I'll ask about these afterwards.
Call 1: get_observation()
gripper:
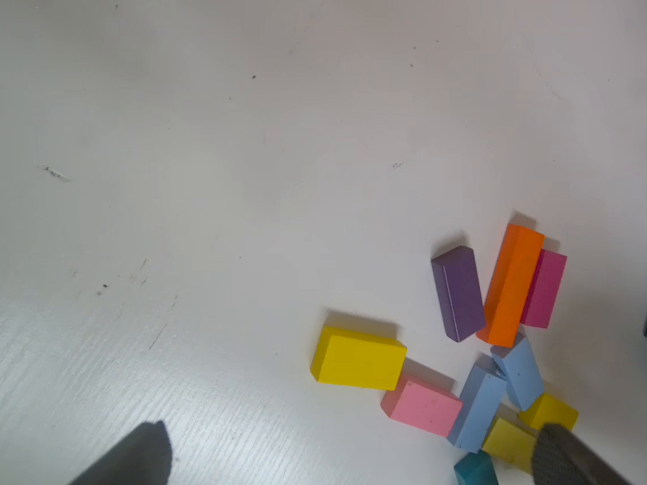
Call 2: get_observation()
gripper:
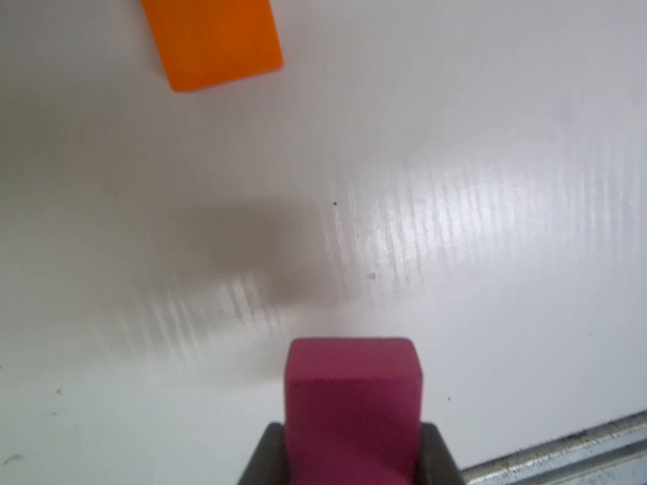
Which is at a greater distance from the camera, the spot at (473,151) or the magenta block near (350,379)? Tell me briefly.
The spot at (473,151).

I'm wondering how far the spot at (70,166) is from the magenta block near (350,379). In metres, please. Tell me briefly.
roughly 0.097 m

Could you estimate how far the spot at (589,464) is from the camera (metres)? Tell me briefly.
0.172 m from the camera.

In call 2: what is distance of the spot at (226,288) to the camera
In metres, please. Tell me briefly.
Around 0.130 m.

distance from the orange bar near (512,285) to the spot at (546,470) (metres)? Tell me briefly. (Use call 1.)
Roughly 0.218 m.

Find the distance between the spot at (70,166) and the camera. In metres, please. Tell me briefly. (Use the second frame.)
About 0.113 m.

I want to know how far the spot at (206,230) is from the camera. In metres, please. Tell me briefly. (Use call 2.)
Around 0.122 m.

